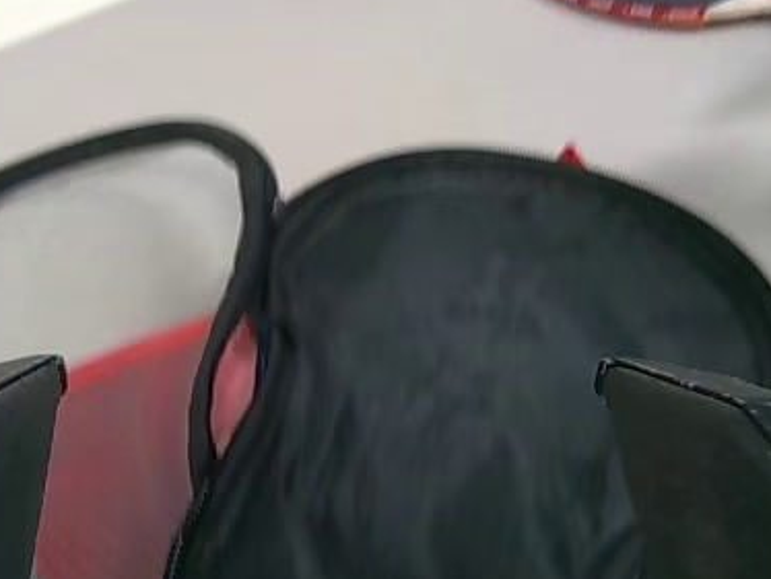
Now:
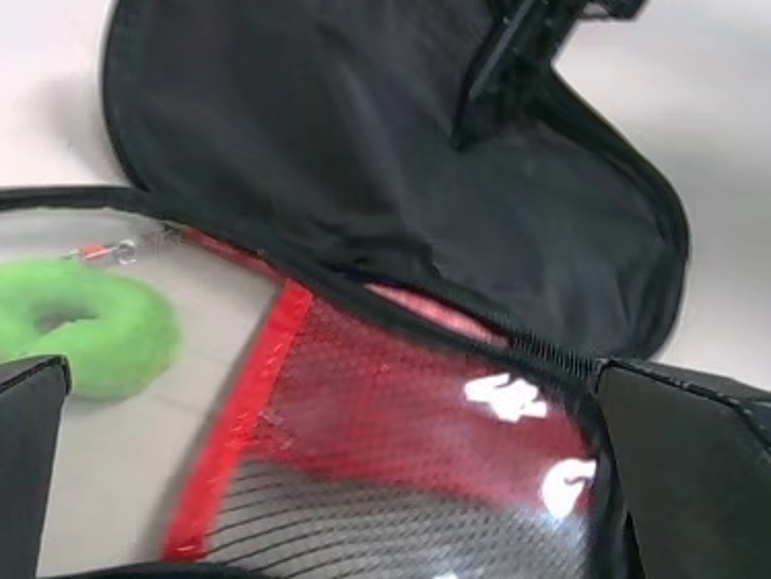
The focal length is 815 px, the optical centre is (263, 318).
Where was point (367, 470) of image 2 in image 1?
hidden
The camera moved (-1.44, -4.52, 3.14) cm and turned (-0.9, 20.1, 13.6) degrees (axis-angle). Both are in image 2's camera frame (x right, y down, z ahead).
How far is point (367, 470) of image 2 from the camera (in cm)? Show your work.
In image 1: hidden, so can't triangulate
Estimated depth ≈ 23.6 cm
